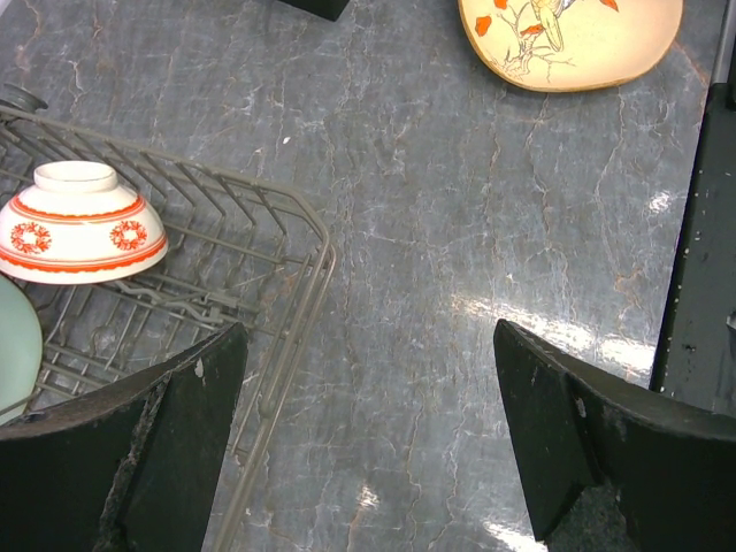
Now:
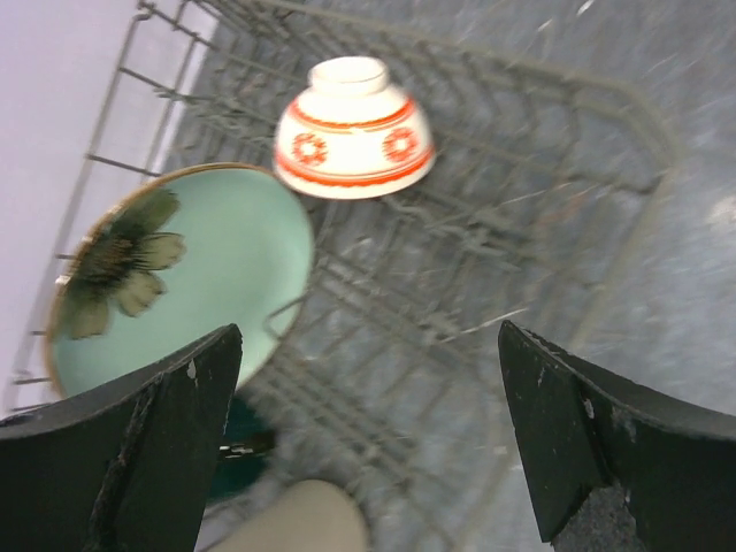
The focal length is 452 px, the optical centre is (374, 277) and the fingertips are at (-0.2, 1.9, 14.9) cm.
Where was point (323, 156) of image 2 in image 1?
[46, 244]
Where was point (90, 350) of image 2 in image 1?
out of view
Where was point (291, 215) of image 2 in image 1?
[15, 310]
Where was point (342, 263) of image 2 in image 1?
[77, 356]
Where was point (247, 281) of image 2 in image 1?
out of view
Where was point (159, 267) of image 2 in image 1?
out of view
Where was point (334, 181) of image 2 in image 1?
[58, 267]
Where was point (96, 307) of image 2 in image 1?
out of view
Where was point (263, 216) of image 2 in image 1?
out of view
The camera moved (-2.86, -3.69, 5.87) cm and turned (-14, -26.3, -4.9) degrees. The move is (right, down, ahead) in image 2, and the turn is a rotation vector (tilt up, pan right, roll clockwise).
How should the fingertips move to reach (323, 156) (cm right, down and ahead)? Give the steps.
Match in image 1: (46, 244)
Lens distortion: small
With the camera's turn undone = (46, 244) rotated by (14, 26.3, 4.9) degrees = (297, 128)
Parallax in y = 128 − 156 = -28 px
Pixels from centre = 128 − 277 = -149 px
Depth = (focal length × move down − pixels from centre × move ahead) / parallax = (452 × (-3.69) − (-149) × 5.87) / (-28) = (-1667.88 − (-874.63)) / (-28) = -793.25 / (-28) = 28.3 cm
Right of the camera = (x − centre x) × depth / focal length = (323 − 374) × 28.3 / 452 = -3.2 cm
Down from the camera = (y − centre y) × depth / focal length = (156 − 277) × 28.3 / 452 = -7.6 cm
From the fingertips = (right, down, depth) − fingertips = (-3.2, -7.6, 28.3) − (-0.2, 1.9, 14.9) = (-3.0, -9.5, 13.4) cm
Would the fingertips close on that exact spot? no
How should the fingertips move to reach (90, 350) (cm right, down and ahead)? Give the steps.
Match in image 1: out of view, so can't triangulate
Depth ≈ 26.1 cm
Right of the camera ≈ -16.6 cm
Down from the camera ≈ 4.3 cm
From the fingertips = (right, down, depth) − fingertips = (-16.6, 4.3, 26.1) − (-0.2, 1.9, 14.9) = (-16.4, 2.4, 11.2) cm
Would the fingertips close on that exact spot? no
